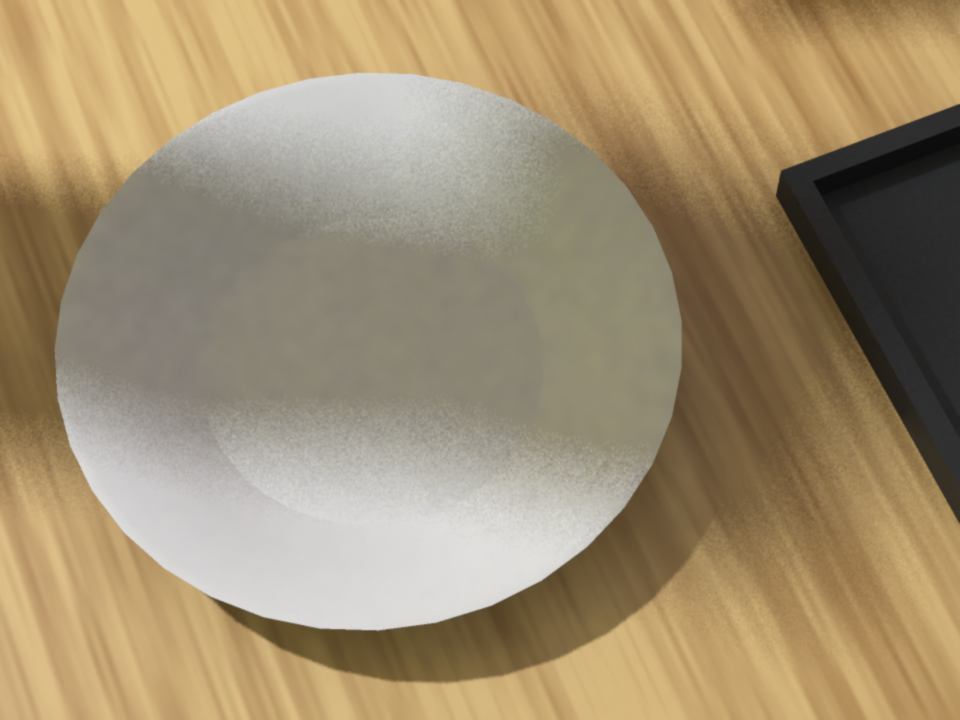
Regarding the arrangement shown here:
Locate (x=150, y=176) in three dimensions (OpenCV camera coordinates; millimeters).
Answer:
(-90, -50, 622)

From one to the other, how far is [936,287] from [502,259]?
0.119m

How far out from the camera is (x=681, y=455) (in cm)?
60.7

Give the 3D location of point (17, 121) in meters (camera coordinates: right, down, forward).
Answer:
(-0.133, -0.069, 0.656)

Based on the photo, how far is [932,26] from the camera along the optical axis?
2.194ft

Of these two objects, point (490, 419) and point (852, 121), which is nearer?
point (490, 419)

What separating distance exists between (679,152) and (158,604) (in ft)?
0.641

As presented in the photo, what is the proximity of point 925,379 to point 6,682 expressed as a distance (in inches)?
9.88

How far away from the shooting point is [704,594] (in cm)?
58.9

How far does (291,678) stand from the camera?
580 mm

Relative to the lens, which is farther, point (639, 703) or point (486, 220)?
point (486, 220)

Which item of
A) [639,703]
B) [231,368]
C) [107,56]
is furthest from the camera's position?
[107,56]

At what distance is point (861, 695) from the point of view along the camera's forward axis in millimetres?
576

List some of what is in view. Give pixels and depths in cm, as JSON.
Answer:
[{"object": "plate", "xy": [368, 351], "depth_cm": 61.7}]

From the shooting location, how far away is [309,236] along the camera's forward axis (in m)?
0.634

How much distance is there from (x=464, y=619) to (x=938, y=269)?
0.165 m

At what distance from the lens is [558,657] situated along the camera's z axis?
582 millimetres

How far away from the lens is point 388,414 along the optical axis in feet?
1.997
